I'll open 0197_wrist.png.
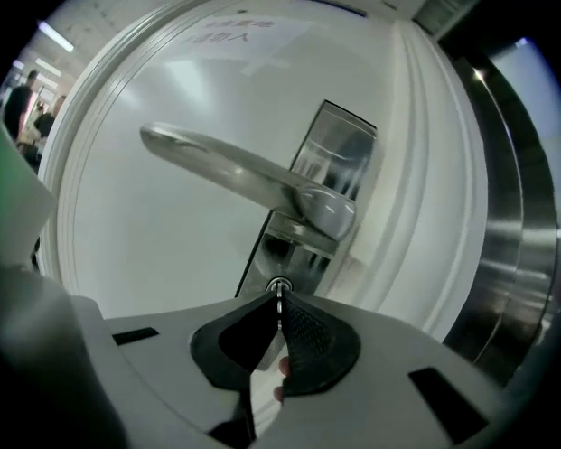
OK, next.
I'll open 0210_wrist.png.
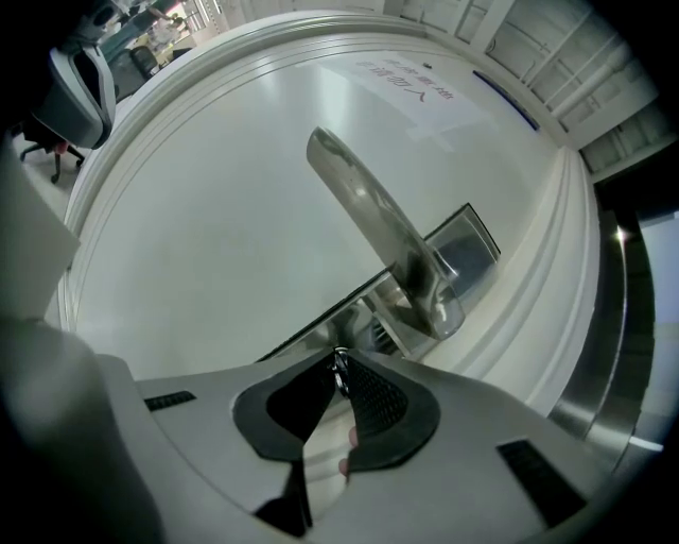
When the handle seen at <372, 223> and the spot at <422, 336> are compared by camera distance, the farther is the spot at <422, 336>.
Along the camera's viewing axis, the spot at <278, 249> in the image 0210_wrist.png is 0.138 meters out.
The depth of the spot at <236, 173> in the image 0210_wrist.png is 0.147 meters.
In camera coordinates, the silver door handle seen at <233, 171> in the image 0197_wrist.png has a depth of 0.057 meters.
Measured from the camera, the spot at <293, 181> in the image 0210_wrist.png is 0.145 meters away.
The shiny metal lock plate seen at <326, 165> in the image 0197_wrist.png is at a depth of 0.117 meters.
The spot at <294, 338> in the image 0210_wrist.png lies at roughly 0.129 meters from the camera.
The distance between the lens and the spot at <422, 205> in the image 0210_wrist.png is 0.143 meters.
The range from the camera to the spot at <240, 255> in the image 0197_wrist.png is 0.127 meters.
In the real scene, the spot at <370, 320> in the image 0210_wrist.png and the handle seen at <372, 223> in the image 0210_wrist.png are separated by 0.080 meters, point to point.
